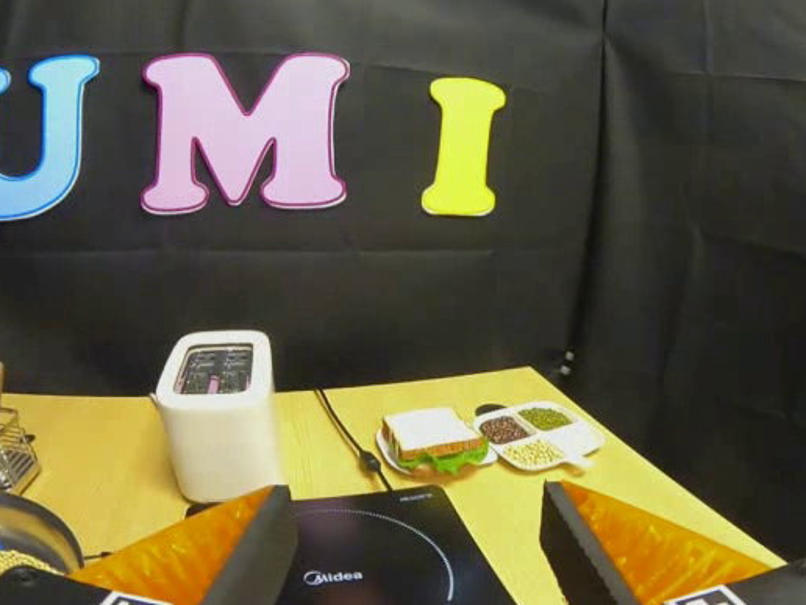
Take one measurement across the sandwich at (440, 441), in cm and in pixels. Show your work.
Actual size ≈ 12.3 cm
Opposite edges: (386, 441), (485, 441)
Apparent size = 485 − 386 = 99 px
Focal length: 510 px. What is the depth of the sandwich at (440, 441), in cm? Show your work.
Distance = focal length × actual size ÷ apparent size = 510 × 12.3 ÷ 99 = 63.4 cm
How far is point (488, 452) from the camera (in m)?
0.593
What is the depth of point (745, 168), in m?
0.837
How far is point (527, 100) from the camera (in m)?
1.032
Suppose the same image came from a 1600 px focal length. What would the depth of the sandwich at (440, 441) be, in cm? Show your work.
Distance = focal length × actual size ÷ apparent size = 1600 × 12.3 ÷ 99 = 198.8 cm
